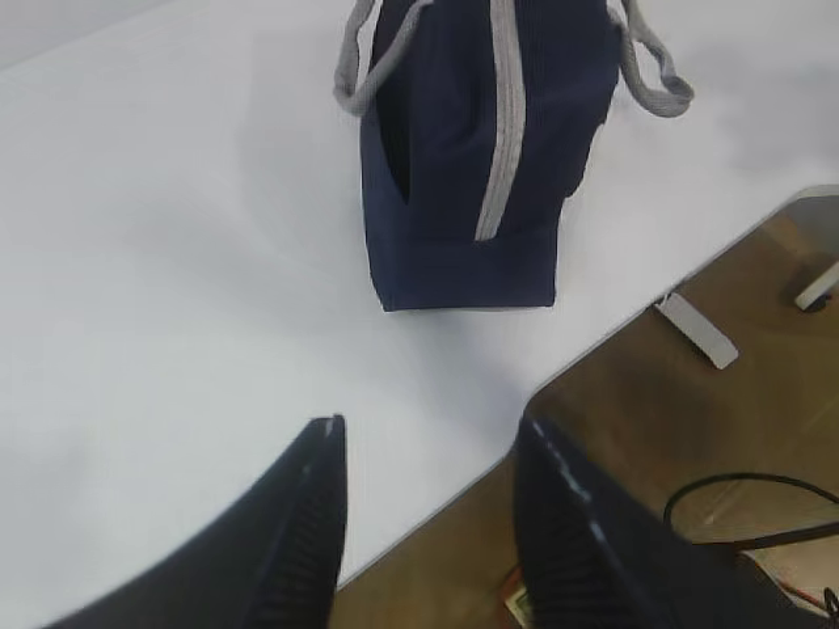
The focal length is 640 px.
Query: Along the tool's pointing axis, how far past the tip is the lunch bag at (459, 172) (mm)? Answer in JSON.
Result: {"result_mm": 264}
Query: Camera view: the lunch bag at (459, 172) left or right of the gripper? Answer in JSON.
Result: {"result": "right"}
